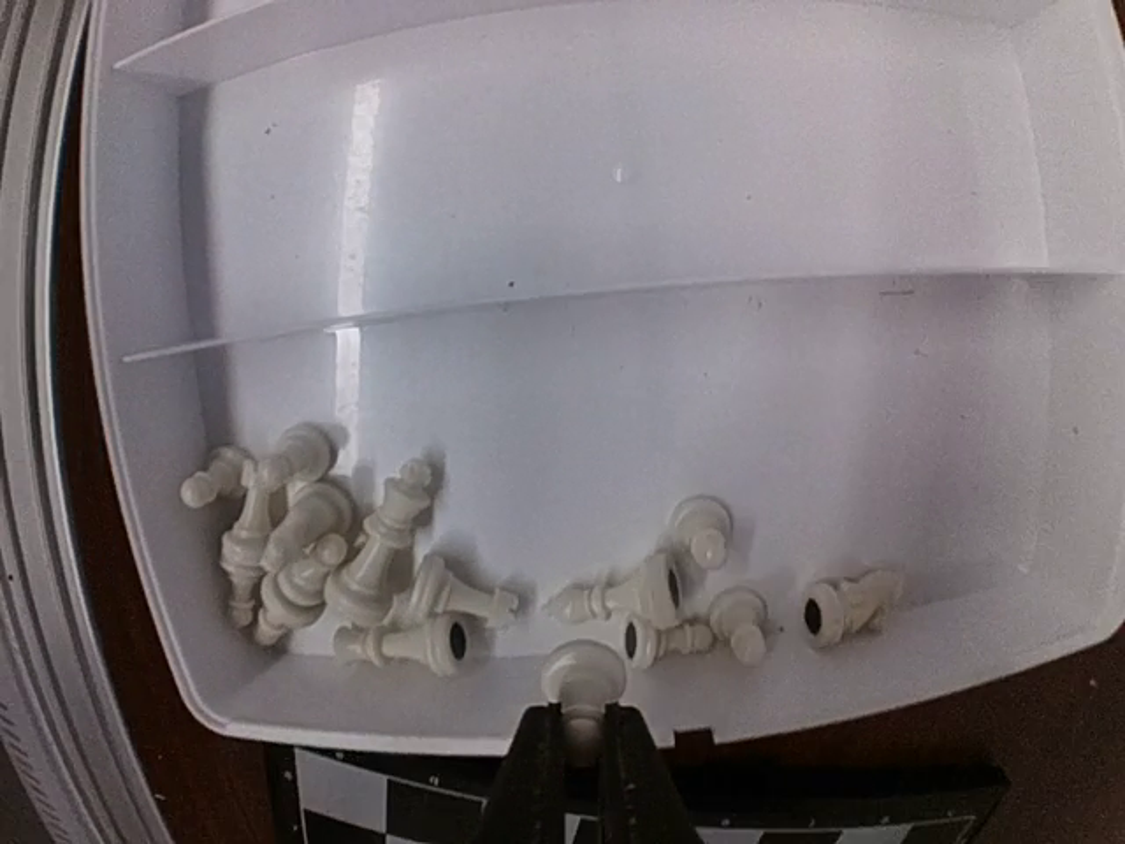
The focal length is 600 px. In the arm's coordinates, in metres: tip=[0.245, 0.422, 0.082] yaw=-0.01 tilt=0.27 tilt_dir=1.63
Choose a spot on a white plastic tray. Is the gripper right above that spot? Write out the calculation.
White plastic tray: pixel (776, 255)
Spot straight below the gripper: (582, 737)
Error right in the picture ≈ 0.050 m
Error up in the picture ≈ 0.086 m
Picture right, in the arm's axes = (cos(yaw), sin(yaw)) = (cos(-0.01), sin(-0.01)) = (1.000, -0.010)
Picture up, in the arm's axes = (-sin(yaw), cos(yaw)) = (0.010, 1.000)
Move = error right × picture right + error up × picture up = 0.050 × (1.000, -0.010) + 0.086 × (0.010, 1.000) = (0.051, 0.085) m
Goal = tip + move = (0.245, 0.422) + (0.051, 0.085) = (0.296, 0.507) m
Distance to move = √(0.051² + 0.085²) = 0.099 m
Lined up (within 0.02 m)? 0.099 ≥ 0.02, so no
